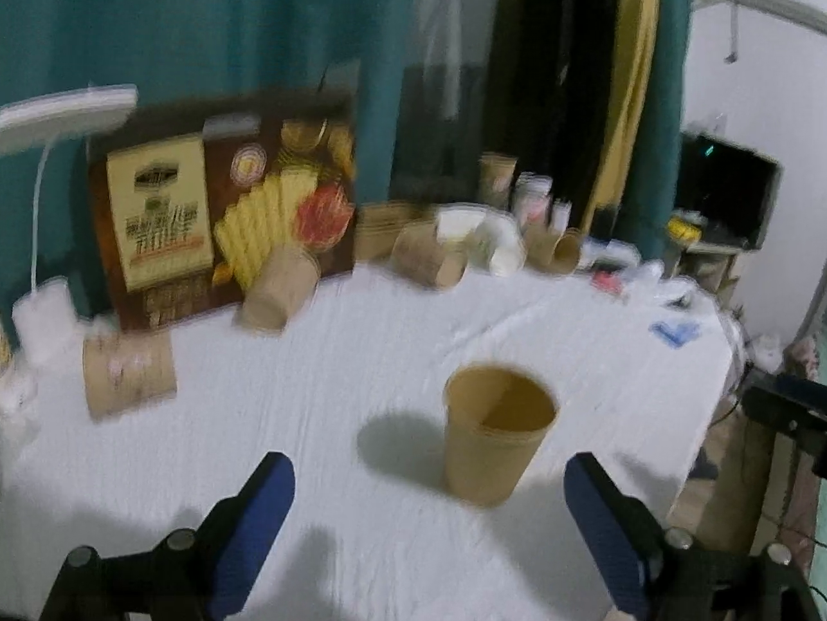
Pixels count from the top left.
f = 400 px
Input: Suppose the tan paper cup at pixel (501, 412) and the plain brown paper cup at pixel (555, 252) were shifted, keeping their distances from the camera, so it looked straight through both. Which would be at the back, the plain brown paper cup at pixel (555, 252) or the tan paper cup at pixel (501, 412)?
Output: the plain brown paper cup
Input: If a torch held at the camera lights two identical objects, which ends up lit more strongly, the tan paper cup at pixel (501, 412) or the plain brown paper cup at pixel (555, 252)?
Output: the tan paper cup
